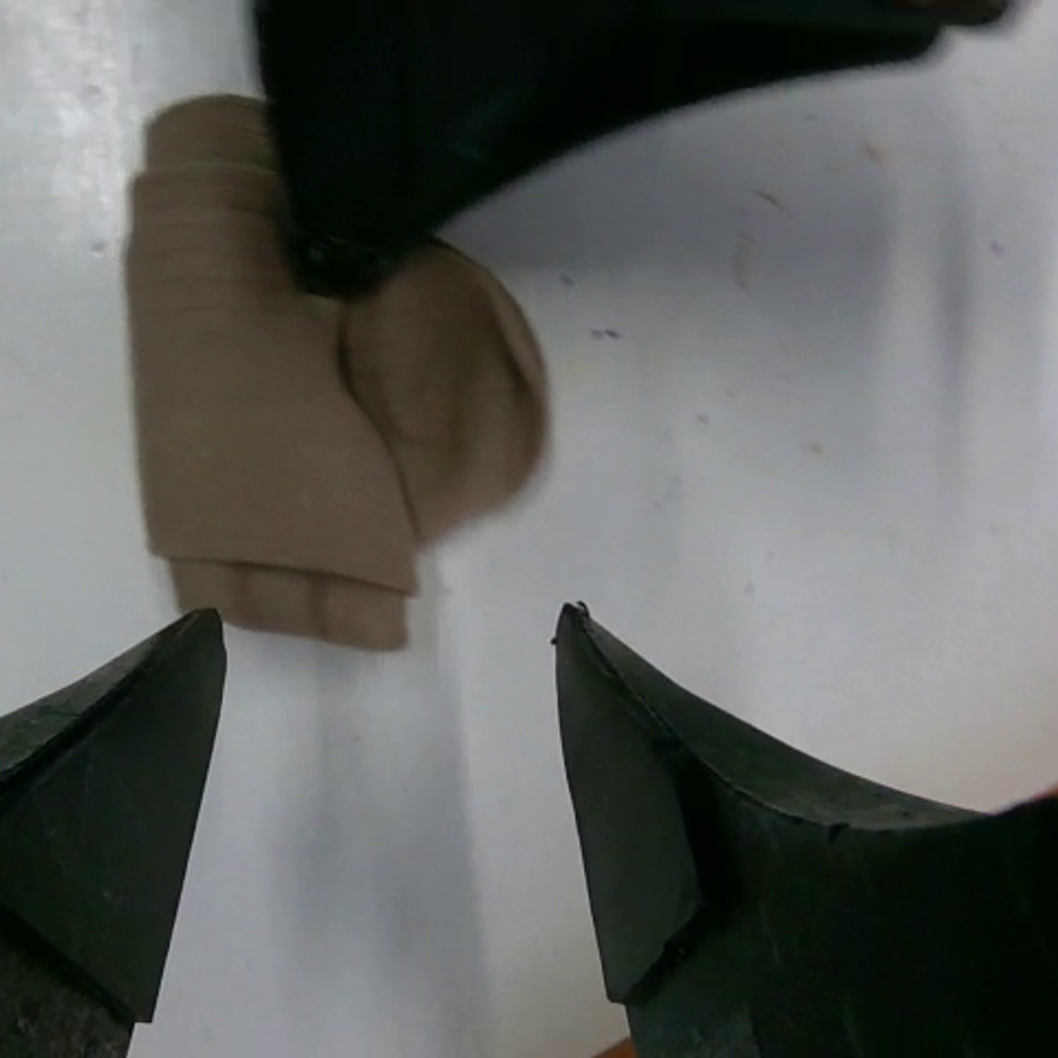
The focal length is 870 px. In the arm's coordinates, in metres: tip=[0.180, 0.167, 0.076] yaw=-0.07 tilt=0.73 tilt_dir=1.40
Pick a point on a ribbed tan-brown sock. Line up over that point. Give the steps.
Ribbed tan-brown sock: at (270, 479)
Going straight down, the gripper lands at: (378, 585)
Gap right in the picture ≈ -0.023 m
Gap up in the picture ≈ 0.023 m
Picture right, in the arm's axes = (cos(yaw), sin(yaw)) = (cos(-0.07), sin(-0.07)) = (0.998, -0.070)
Picture up, in the arm's axes = (-sin(yaw), cos(yaw)) = (0.070, 0.998)
Move = gap right * picture right + gap up * picture up = -0.023 * (0.998, -0.070) + 0.023 * (0.070, 0.998) = (-0.021, 0.025) m
New position = tip + move = (0.180, 0.167) + (-0.021, 0.025) = (0.159, 0.192) m
Distance to move = sqrt((-0.021)^2 + 0.025^2) = 0.033 m
Already lined up (within 0.02 m)? 0.033 >= 0.02, so no
